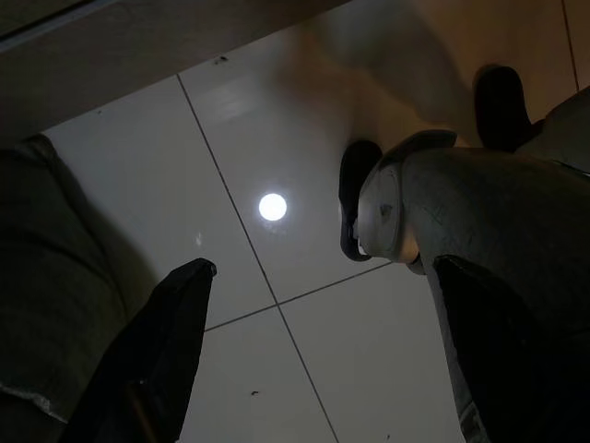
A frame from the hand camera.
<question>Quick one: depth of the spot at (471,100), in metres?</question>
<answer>0.572 metres</answer>
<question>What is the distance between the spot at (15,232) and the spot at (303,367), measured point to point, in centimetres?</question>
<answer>49.6 centimetres</answer>
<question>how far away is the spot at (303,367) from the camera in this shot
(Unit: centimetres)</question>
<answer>68.3 centimetres</answer>
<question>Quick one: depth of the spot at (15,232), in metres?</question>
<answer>0.404 metres</answer>
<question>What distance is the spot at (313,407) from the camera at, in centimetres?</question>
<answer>70.8 centimetres</answer>
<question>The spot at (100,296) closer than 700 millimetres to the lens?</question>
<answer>yep</answer>
